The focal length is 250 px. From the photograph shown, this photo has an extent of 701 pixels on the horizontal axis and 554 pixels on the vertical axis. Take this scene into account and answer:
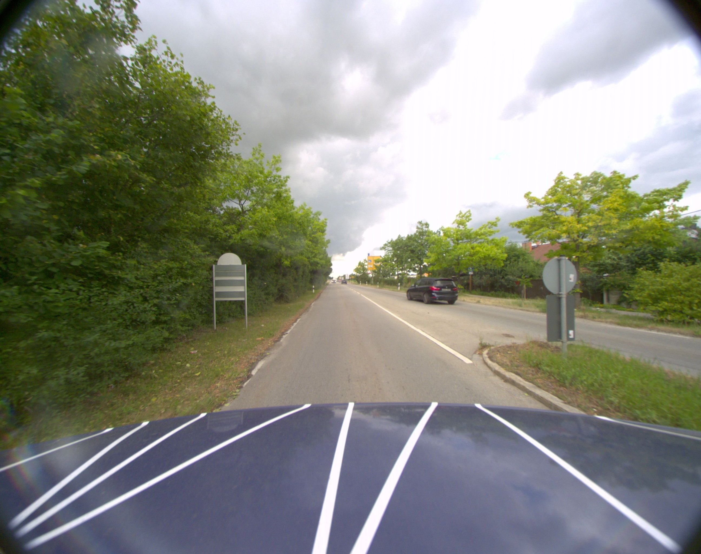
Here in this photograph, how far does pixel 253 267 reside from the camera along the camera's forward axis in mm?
11843

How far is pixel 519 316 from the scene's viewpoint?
10688mm

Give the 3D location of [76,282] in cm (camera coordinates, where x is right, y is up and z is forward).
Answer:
(-364, -3, 326)

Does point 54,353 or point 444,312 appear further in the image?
point 444,312

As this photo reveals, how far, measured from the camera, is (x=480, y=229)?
765 inches

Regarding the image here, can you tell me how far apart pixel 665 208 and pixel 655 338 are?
232 inches

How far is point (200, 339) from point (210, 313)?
1.59 meters

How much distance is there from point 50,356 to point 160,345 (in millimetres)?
2504

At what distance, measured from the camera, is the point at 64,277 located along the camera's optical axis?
2944 mm

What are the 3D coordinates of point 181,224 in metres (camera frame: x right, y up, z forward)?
(-4.64, 1.50, 6.69)

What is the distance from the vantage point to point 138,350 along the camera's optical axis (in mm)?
3344

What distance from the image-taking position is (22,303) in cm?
276

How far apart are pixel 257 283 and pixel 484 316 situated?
35.6 ft

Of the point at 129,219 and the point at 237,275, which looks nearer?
the point at 129,219

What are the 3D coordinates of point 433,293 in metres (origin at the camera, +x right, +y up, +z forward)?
(4.56, -0.74, 13.72)

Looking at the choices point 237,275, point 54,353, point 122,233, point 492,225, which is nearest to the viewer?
point 54,353

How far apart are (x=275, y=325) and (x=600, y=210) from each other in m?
12.9

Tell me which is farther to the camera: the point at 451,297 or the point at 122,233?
the point at 451,297

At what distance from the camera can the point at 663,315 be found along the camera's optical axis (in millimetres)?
7457

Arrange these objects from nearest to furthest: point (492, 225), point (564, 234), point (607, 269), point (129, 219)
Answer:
point (129, 219) < point (564, 234) < point (492, 225) < point (607, 269)

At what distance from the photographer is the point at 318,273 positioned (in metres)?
45.0

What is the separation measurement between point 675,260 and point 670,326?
9.34 m

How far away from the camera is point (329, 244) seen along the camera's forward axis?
20.8m
